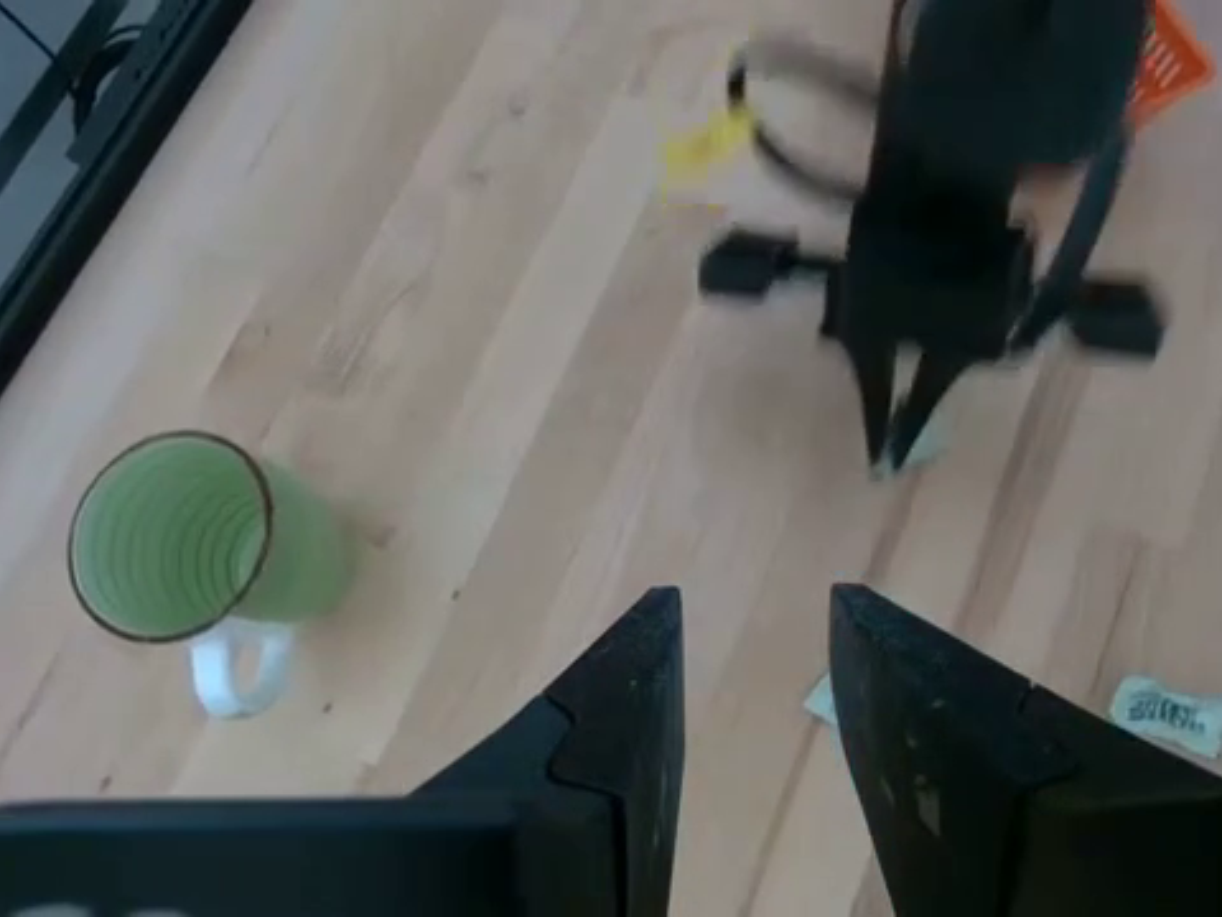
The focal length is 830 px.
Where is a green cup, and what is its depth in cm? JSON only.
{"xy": [204, 543], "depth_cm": 39.8}
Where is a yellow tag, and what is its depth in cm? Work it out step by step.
Position in the image: (714, 141)
Edges: (666, 170), (752, 121)
Size in the image = sqrt((752 - 666)^2 + (170 - 121)^2) = 99 px
True size ≈ 6.0 cm
Distance = focal length * true size / size in the image = 830 * 6.0 / 99 = 50.3 cm
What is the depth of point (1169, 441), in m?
0.424
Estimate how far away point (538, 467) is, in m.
0.443
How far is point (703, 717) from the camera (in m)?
0.404
